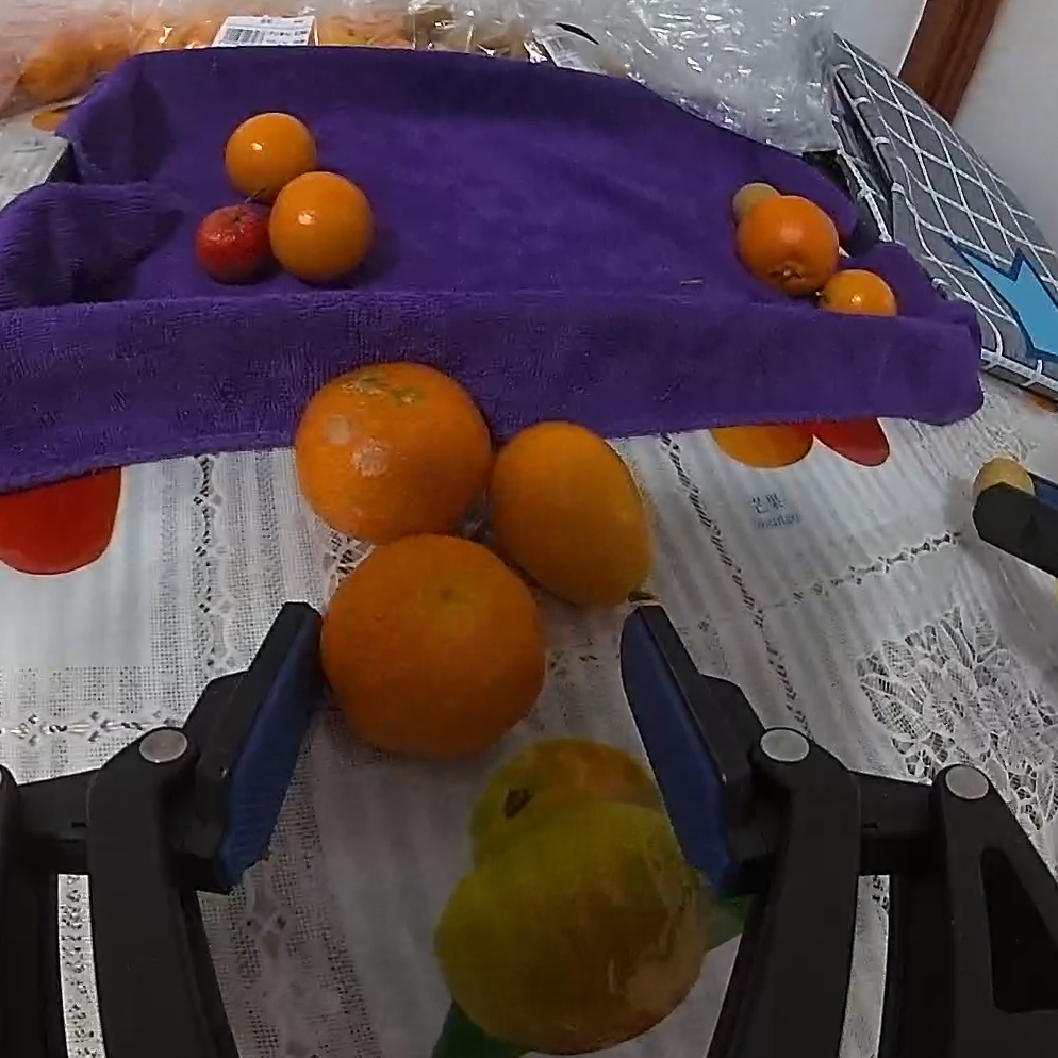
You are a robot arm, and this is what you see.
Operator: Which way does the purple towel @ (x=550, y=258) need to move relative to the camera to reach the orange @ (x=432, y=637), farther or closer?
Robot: closer
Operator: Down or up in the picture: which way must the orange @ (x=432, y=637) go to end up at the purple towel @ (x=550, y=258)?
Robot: up
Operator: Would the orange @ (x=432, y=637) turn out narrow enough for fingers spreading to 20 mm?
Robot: no
